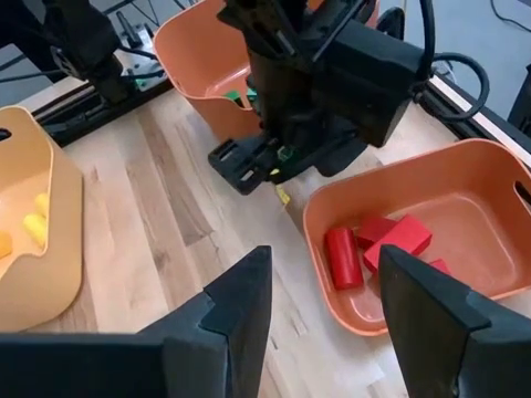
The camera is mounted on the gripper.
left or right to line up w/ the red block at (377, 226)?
right

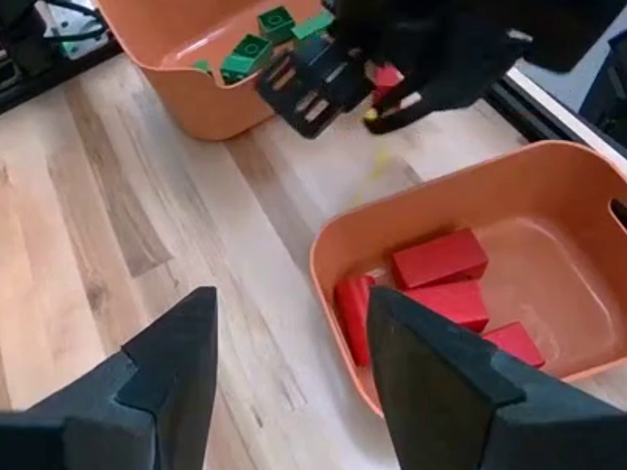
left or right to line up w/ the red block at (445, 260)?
right

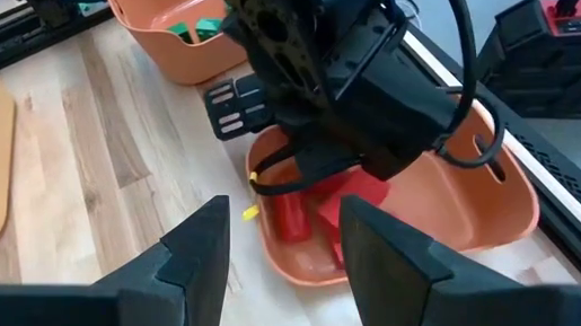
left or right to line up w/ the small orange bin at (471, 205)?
right

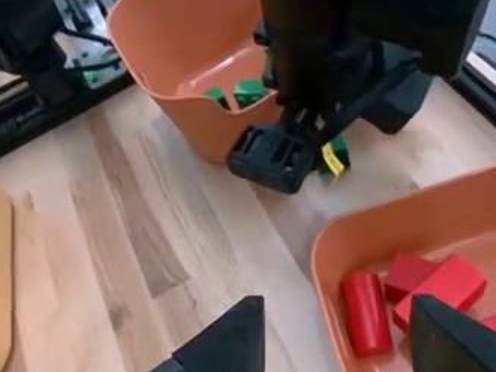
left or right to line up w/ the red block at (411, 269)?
right

